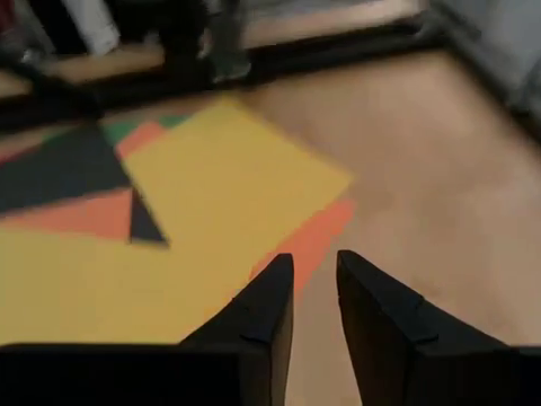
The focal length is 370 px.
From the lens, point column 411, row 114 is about 44.4 cm away.
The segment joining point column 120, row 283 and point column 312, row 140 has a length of 25.9 cm.
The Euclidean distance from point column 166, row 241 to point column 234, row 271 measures 8.1 cm.
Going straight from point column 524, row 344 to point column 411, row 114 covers 27.8 cm.
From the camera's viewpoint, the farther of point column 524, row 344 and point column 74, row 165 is point column 74, row 165.
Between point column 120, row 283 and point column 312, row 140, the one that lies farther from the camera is point column 312, row 140.
